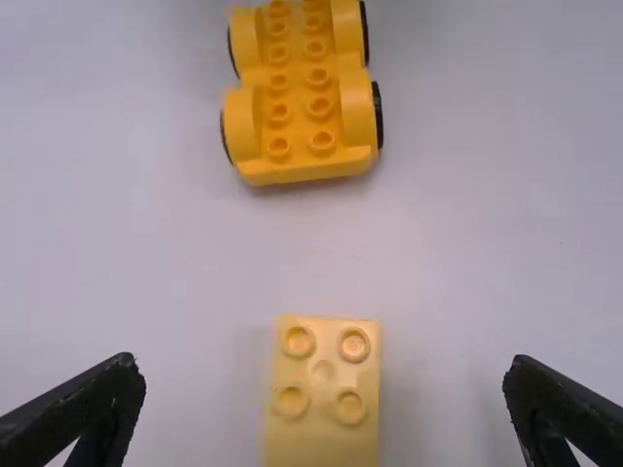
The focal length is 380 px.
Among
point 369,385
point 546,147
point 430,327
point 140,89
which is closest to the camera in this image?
point 369,385

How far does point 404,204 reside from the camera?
15.1 centimetres

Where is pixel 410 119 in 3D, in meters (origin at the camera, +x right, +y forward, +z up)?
(0.040, 0.167, 0.052)

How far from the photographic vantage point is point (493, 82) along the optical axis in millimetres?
169

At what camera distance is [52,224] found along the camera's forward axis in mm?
172

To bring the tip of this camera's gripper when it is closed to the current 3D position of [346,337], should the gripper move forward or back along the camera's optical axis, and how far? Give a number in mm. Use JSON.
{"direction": "forward", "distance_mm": 19}

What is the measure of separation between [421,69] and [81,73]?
7.25 inches

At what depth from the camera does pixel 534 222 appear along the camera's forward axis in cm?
14.1

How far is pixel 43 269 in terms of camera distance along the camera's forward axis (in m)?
0.16

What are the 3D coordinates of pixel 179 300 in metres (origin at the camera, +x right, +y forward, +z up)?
(-0.055, 0.148, -0.025)

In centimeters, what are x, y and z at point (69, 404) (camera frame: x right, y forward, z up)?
(-4.6, 6.8, -3.0)

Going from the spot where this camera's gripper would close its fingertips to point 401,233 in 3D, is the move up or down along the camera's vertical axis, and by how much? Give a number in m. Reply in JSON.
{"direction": "up", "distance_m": 0.036}

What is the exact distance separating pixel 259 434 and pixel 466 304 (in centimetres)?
8.3

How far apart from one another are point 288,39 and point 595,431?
16.7 centimetres

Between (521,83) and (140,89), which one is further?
(140,89)

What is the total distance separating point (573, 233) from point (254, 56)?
0.14 meters

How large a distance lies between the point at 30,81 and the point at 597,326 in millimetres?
295

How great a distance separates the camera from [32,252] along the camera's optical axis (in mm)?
167

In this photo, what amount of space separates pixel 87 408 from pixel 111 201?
0.12 metres

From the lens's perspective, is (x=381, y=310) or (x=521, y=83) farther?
(x=521, y=83)

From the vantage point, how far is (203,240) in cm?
15.7

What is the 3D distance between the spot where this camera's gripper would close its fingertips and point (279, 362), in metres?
0.02

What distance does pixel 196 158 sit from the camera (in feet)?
0.57

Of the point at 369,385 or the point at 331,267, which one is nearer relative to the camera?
the point at 369,385

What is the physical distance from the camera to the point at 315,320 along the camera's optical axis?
116 mm

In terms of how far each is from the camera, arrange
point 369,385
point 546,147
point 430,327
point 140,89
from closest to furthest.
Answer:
point 369,385 → point 430,327 → point 546,147 → point 140,89

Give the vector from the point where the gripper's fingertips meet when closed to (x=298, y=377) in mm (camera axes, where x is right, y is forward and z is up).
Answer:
(-7, 17, -7)
